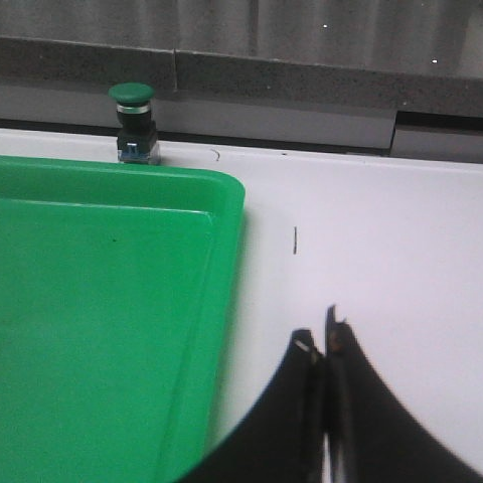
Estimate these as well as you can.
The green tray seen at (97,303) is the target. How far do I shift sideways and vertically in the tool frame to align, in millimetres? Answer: Left: 141 mm / down: 83 mm
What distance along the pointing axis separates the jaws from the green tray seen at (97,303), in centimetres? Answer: 18.0 cm
